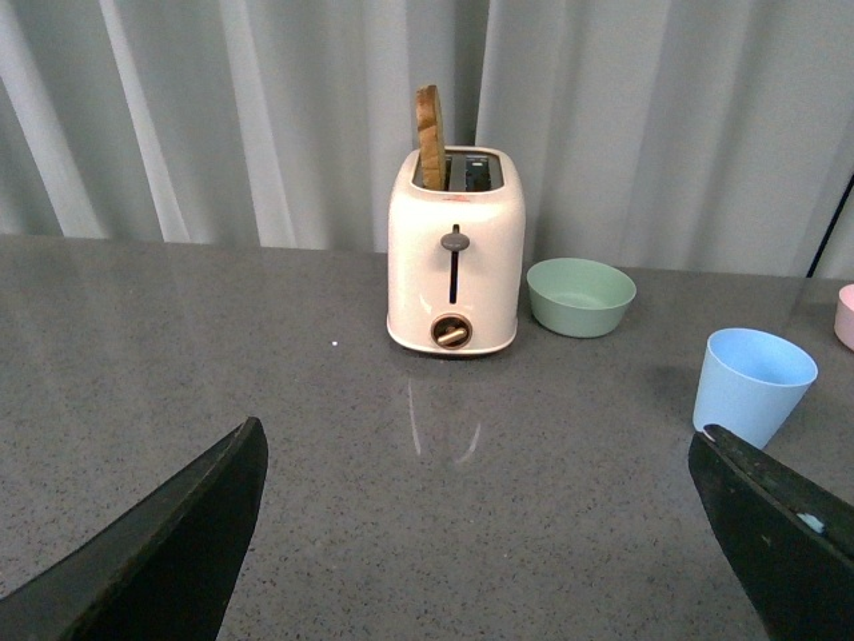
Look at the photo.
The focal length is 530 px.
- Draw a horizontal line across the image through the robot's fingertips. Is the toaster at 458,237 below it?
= no
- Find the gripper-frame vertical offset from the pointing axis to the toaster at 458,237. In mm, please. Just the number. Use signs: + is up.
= -90
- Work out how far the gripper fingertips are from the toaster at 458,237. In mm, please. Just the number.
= 363
